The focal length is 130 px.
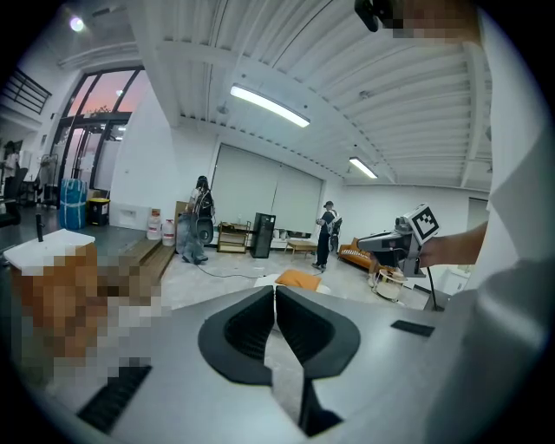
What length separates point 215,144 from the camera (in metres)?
2.702

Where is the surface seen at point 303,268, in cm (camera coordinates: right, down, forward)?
(67.9, 105.1, 295.1)

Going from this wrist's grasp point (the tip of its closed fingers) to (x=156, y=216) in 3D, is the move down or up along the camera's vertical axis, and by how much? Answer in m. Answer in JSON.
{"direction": "up", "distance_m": 0.201}

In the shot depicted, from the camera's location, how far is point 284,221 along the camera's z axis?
4036 mm

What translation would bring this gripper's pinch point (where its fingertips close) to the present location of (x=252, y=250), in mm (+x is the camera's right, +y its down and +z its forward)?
(-551, 592, 3024)

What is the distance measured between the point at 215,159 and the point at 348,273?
4326 mm

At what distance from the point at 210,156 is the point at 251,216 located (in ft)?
6.050

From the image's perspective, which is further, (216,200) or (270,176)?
(270,176)

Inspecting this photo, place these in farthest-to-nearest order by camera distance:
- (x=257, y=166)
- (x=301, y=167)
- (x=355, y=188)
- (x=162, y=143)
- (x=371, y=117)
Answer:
(x=355, y=188) > (x=301, y=167) > (x=257, y=166) > (x=162, y=143) > (x=371, y=117)

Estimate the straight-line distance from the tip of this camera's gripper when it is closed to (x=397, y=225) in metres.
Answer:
0.338

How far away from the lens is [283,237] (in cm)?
389.5

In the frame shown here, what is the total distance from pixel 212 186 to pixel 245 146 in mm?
1335

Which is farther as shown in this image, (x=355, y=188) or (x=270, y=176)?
(x=355, y=188)

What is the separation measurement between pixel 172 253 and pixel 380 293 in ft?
13.175

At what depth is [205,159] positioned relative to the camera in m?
2.678

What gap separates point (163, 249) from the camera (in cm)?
200.3

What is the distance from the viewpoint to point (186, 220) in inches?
86.79

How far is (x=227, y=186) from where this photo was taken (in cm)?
314.0

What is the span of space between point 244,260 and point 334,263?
8.652ft

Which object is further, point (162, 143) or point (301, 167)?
point (301, 167)

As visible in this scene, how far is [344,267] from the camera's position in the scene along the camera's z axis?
3437 millimetres

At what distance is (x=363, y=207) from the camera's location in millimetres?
4150

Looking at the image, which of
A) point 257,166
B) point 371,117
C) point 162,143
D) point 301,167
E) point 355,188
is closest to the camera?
point 371,117

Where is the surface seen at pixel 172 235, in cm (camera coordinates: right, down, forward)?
(-207.7, 23.5, 224.7)

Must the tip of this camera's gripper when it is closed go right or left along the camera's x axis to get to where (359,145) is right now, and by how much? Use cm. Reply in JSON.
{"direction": "right", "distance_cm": 163.9}

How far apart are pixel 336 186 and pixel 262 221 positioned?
344.5 centimetres

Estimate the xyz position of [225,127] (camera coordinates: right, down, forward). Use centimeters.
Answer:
(-118.3, -231.7, 263.6)
